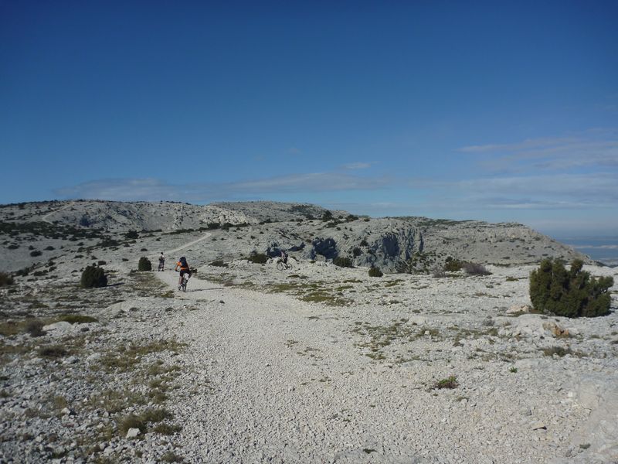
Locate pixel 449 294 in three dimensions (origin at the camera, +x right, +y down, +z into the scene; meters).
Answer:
(9.65, 4.25, 26.95)

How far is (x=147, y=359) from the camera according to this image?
13977 mm

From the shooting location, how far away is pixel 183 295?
29906mm

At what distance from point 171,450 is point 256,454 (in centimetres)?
176

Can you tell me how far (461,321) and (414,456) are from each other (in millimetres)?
11629

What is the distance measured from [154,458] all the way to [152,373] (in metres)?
5.05

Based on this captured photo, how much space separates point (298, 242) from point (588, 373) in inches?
2441

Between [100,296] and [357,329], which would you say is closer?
[357,329]

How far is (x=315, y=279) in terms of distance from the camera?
3969 centimetres

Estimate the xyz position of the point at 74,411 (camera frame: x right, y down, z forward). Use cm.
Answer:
(-582, 444, 978)

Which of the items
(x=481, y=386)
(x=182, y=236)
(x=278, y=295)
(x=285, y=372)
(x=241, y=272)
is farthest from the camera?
(x=182, y=236)

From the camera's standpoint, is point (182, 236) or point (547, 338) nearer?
point (547, 338)

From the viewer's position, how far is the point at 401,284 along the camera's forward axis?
33125 mm

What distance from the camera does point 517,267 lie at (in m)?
40.6

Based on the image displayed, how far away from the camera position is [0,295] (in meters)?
29.6

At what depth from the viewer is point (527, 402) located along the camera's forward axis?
31.4ft

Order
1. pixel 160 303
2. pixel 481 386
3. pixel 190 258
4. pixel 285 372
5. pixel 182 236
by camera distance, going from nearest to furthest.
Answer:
pixel 481 386, pixel 285 372, pixel 160 303, pixel 190 258, pixel 182 236

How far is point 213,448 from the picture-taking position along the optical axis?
8.23 meters

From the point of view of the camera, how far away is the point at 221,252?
6328cm

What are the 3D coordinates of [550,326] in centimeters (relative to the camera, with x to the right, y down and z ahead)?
(924, 362, 1507)

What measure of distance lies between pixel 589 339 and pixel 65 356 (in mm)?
18657

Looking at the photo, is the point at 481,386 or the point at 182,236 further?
the point at 182,236

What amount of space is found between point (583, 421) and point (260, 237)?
65.2 meters
